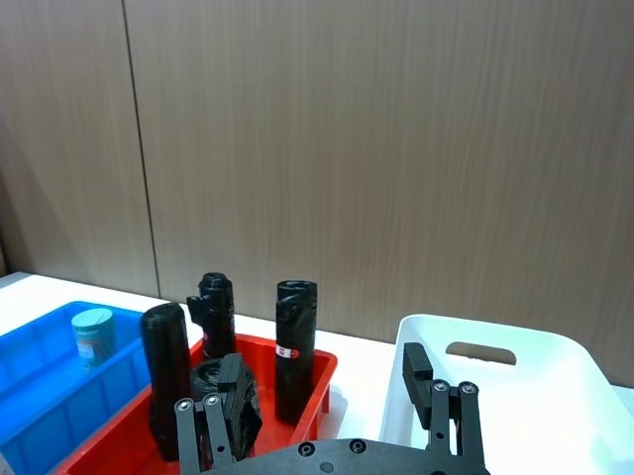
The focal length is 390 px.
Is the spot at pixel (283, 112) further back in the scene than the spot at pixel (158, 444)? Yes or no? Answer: yes
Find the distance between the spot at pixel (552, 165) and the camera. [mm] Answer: 469
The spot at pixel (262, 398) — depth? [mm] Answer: 486
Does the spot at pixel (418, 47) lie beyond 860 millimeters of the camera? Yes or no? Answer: no
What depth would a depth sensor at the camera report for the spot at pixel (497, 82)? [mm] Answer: 463
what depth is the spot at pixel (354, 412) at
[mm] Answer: 475
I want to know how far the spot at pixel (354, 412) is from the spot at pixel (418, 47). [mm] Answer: 458
